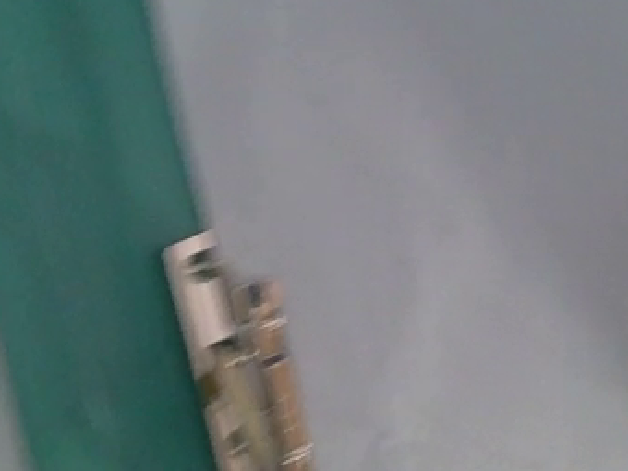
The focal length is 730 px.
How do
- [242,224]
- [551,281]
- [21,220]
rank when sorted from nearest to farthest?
[21,220]
[242,224]
[551,281]

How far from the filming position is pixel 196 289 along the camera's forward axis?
0.635ft

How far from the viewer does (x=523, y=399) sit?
24.9 centimetres

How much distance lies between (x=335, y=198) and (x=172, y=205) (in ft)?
0.16

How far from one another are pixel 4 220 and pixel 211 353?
0.06 m

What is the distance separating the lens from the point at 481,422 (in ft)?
0.78

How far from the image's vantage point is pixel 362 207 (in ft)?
0.73

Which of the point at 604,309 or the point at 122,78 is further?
the point at 604,309

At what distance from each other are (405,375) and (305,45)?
10.4 cm

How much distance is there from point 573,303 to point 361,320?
0.319ft

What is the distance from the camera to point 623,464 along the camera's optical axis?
27.3cm

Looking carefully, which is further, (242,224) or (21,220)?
(242,224)

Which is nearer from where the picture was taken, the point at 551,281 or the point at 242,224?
the point at 242,224

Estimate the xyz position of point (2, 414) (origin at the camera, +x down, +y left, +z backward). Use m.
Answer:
(0.041, 0.071, -0.169)

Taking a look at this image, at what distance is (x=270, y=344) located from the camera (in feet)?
0.66

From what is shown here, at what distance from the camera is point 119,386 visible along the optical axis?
18.2cm

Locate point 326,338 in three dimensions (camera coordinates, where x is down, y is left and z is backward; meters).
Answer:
(0.031, -0.004, -0.212)

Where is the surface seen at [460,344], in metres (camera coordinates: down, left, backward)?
(0.036, -0.049, -0.237)

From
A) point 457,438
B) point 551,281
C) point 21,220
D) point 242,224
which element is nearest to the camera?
point 21,220

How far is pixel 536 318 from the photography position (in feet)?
0.84

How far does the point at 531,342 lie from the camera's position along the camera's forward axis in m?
0.25

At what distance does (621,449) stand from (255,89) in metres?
0.20
